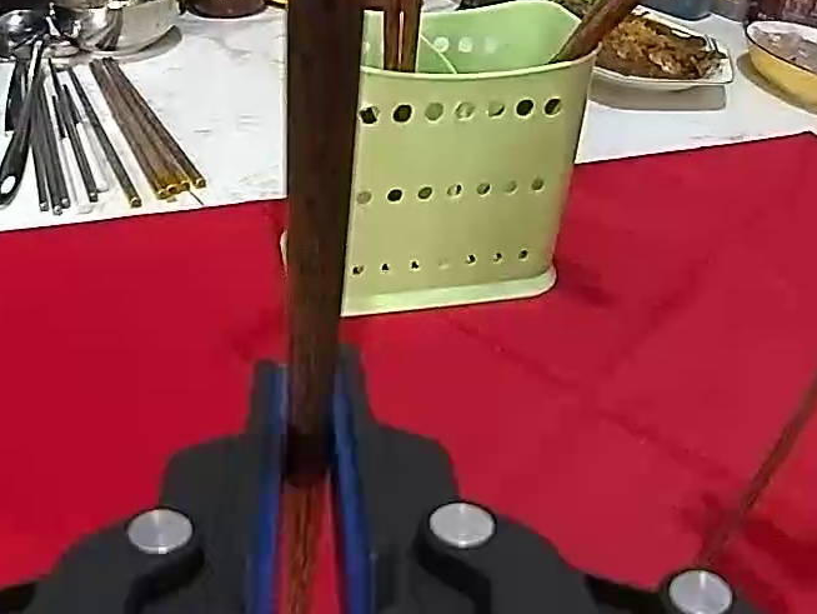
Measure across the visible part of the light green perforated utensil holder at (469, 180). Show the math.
Actual span ≈ 15.6 cm
Edge pixels: (456, 304), (482, 7)
Span in the image = √((482 − 456)² + (304 − 7)²) = 298 px
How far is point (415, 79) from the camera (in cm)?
31.5
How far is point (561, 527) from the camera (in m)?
0.27
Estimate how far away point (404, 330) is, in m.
0.37
